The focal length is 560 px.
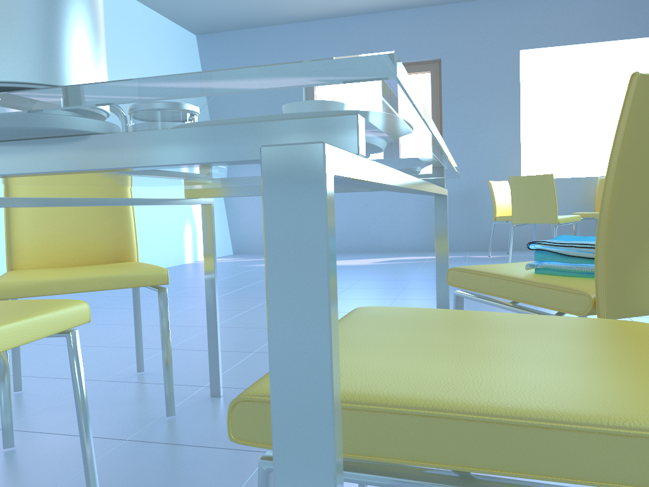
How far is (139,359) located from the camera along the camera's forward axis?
1812 millimetres

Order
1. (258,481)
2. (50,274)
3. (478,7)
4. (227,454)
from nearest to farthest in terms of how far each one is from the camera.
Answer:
(258,481)
(227,454)
(50,274)
(478,7)

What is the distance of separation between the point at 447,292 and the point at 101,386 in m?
1.08

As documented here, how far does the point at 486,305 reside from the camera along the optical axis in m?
2.81

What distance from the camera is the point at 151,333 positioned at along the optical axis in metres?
2.41

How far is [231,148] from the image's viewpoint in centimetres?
36

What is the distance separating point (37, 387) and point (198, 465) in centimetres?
84

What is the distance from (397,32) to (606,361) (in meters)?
5.78

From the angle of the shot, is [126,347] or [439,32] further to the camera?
[439,32]

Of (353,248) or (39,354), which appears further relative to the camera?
(353,248)

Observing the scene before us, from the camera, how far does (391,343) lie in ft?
1.93

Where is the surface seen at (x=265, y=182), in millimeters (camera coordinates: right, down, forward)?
(-28, -29, 265)

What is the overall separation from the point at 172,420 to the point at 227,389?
0.83 ft

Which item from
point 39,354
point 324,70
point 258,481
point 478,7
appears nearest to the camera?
point 324,70

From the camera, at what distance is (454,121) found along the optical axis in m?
5.72

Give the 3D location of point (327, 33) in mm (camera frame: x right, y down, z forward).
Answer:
(37, -2233, 5992)

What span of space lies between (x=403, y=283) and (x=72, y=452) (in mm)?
2672

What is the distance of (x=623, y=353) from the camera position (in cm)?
54

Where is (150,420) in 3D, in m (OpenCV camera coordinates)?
(-0.44, 0.45, 1.41)

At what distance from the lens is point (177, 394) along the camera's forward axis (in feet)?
5.29

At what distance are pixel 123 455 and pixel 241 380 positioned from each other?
1.76 ft

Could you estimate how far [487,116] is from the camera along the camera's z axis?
564 cm

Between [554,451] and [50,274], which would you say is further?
[50,274]
